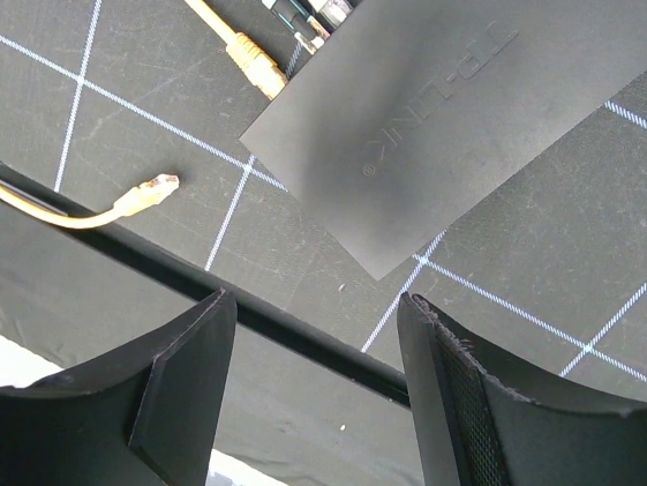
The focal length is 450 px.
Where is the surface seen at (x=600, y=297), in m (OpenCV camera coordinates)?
(0.146, 0.029, 0.237)

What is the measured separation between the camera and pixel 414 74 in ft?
0.63

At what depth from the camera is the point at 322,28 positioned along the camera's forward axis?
7.91 inches

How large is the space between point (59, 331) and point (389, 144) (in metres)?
0.26

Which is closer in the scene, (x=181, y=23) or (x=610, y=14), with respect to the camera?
(x=610, y=14)

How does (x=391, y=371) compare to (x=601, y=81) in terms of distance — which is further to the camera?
(x=391, y=371)

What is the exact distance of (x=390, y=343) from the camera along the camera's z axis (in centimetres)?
27.1

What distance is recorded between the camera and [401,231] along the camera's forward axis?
0.22 meters

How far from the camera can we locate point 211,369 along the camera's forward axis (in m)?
0.12

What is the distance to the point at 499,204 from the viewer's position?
0.23 meters

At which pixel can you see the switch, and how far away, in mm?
(459, 98), 192 mm

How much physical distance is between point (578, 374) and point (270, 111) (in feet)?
0.73

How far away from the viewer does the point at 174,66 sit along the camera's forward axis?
23.4cm

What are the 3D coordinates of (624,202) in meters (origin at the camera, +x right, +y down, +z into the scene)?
(0.146, -0.020, 0.217)

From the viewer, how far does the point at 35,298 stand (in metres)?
0.31

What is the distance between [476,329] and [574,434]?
0.724 ft

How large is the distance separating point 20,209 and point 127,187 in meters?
0.08

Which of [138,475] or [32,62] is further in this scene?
[32,62]
